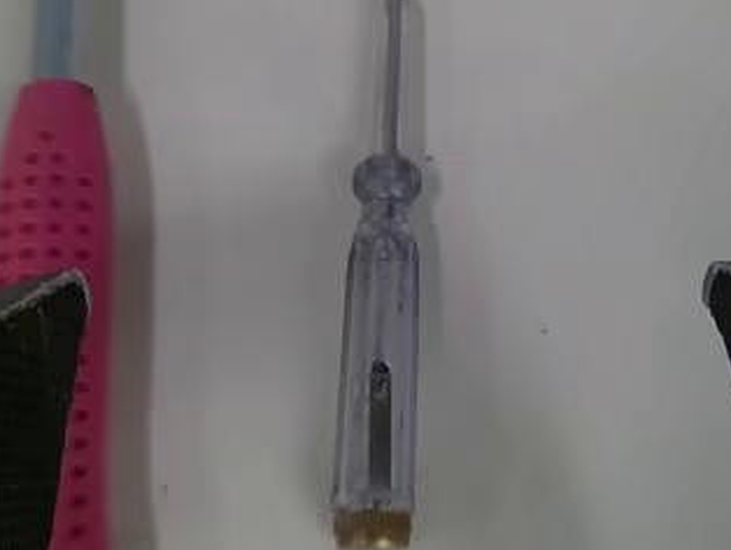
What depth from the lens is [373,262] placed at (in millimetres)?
166

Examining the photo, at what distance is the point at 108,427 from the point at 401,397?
2.01 inches

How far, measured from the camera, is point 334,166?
0.577 ft

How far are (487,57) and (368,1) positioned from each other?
1.09 inches

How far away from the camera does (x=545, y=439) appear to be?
15.8 cm

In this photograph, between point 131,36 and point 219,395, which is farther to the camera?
point 131,36

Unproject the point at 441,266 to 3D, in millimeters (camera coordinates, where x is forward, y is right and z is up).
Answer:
(169, 14, 2)

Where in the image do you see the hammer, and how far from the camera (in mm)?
[47, 248], 157 mm

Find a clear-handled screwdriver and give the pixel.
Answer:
[375, 364]

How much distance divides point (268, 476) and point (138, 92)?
0.265 feet

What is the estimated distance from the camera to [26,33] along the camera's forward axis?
0.607ft

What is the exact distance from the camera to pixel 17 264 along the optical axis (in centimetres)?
15.6

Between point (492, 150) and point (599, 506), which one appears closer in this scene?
point (599, 506)

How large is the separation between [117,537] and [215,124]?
3.11 inches

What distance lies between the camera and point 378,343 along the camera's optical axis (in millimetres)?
161

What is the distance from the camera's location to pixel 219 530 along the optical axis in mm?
153

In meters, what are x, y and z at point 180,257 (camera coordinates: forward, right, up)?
(0.169, -0.035, 0.003)

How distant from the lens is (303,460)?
15.7 centimetres
